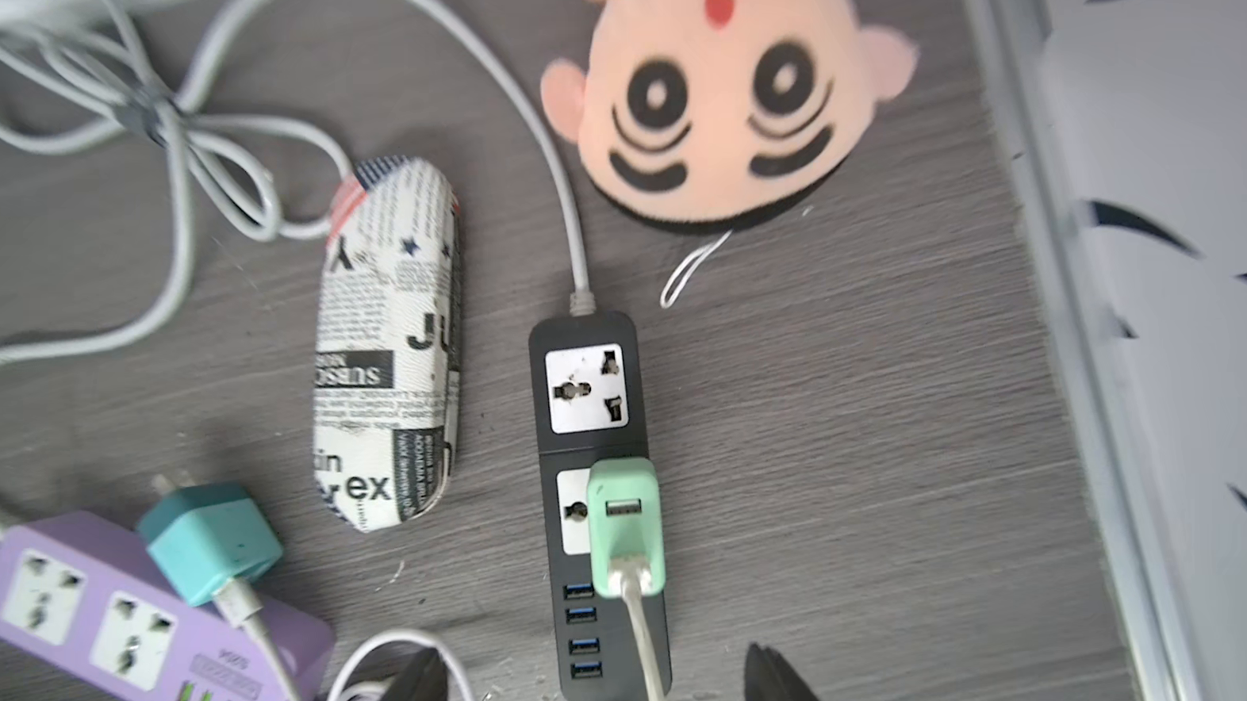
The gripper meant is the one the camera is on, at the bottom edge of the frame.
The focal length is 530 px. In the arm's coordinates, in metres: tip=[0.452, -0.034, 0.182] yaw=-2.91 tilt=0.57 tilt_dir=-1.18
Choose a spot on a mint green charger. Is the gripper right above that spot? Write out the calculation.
Mint green charger: at (619, 539)
Going straight down, the gripper lands at: (632, 560)
Gap right in the picture ≈ -0.005 m
Gap up in the picture ≈ 0.004 m
Picture right, in the arm's axes = (cos(yaw), sin(yaw)) = (cos(-2.91), sin(-2.91)) = (-0.973, -0.230)
Picture up, in the arm's axes = (-sin(yaw), cos(yaw)) = (0.230, -0.973)
Move = gap right × picture right + gap up × picture up = -0.005 × (-0.973, -0.230) + 0.004 × (0.230, -0.973) = (0.006, -0.003) m
New position = tip + move = (0.452, -0.034) + (0.006, -0.003) = (0.458, -0.037) m
Distance to move = √(0.006² + (-0.003)²) = 0.007 m
Lined up (within 0.02 m)? 0.007 < 0.02, so yes
